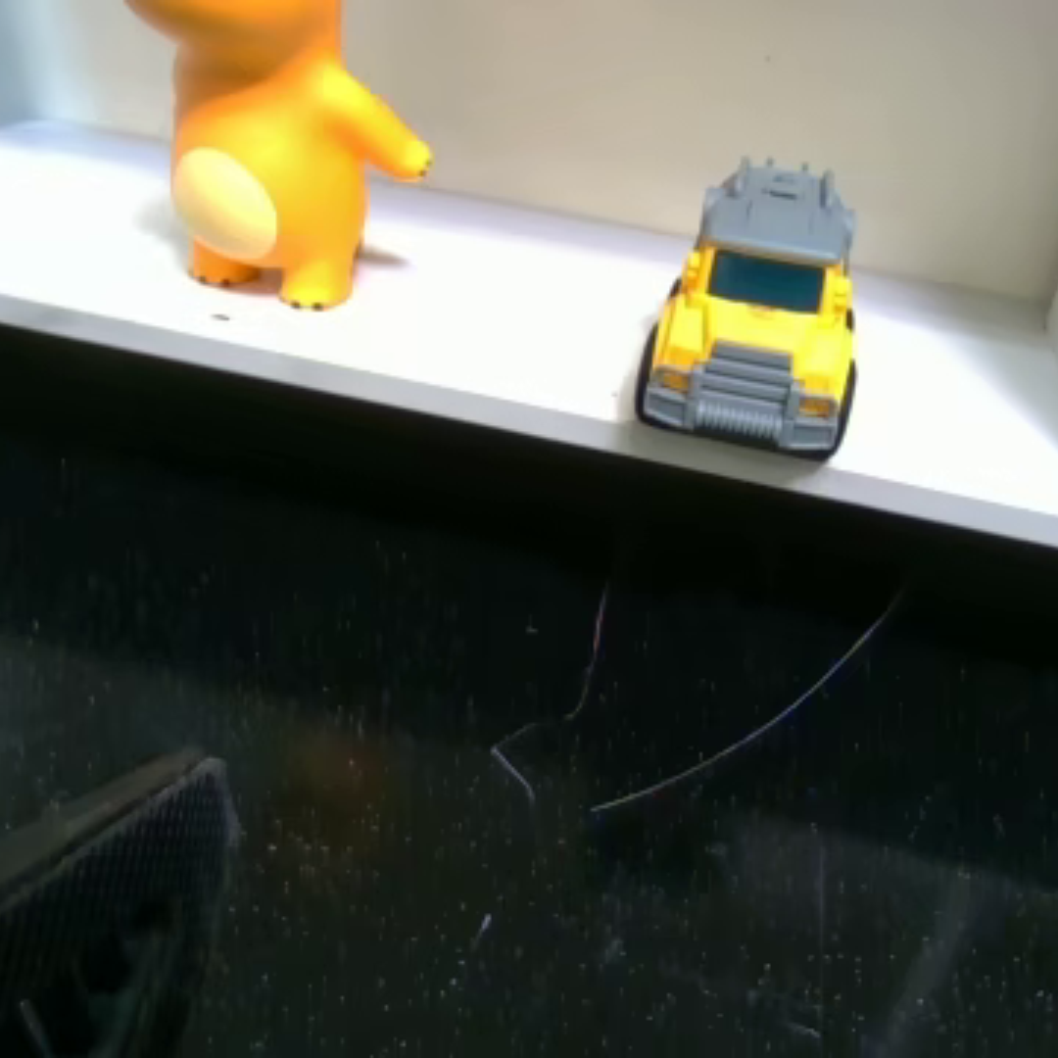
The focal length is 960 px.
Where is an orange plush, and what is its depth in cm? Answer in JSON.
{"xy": [283, 127], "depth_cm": 30.6}
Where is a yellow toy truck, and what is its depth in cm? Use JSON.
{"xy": [747, 365], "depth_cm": 26.3}
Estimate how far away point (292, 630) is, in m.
0.343
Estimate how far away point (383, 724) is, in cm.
31.0
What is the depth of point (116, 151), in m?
0.469
